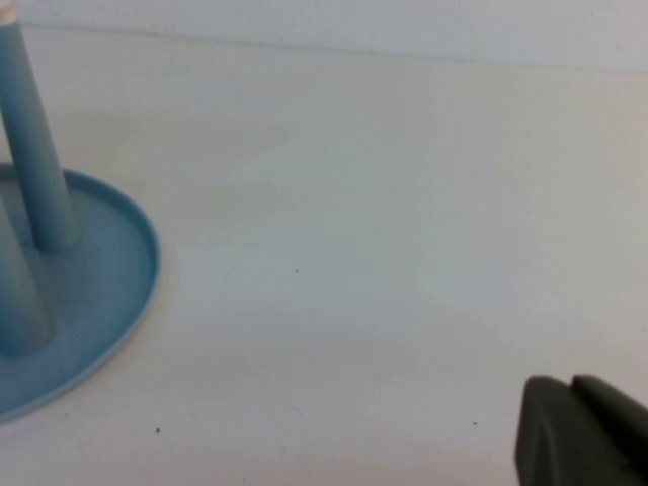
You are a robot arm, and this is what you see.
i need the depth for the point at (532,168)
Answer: 44.7 centimeters
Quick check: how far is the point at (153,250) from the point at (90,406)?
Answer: 10.0 centimeters
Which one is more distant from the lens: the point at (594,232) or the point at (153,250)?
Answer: The point at (594,232)
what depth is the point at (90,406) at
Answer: 27.0 centimeters
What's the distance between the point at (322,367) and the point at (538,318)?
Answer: 12.5 centimeters
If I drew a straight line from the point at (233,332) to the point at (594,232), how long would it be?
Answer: 24.3 centimeters
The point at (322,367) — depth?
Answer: 29.8 centimeters
